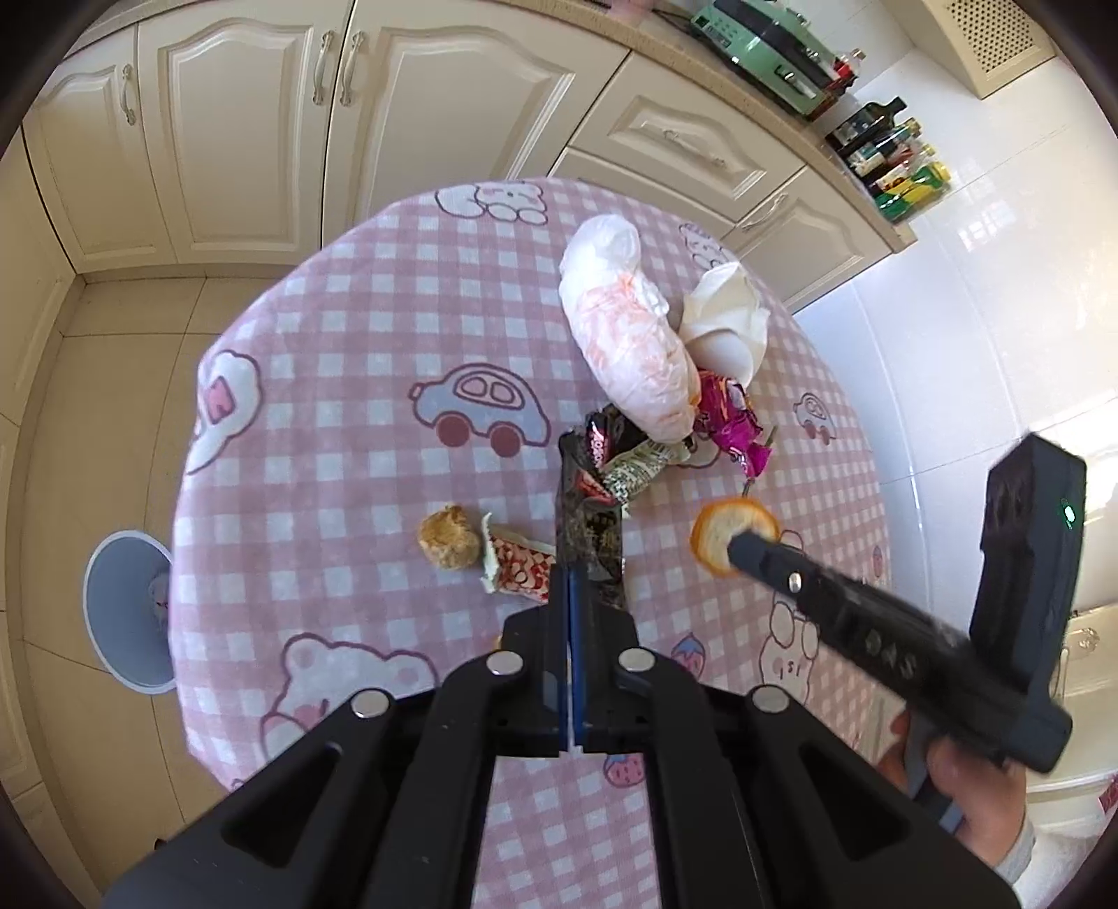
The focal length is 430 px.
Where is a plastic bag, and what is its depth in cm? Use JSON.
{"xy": [615, 310], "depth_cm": 19.7}
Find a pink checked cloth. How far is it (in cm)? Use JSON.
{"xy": [409, 373], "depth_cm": 19.2}
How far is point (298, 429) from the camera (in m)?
0.162
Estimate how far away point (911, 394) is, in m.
0.761
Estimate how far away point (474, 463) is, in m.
0.195
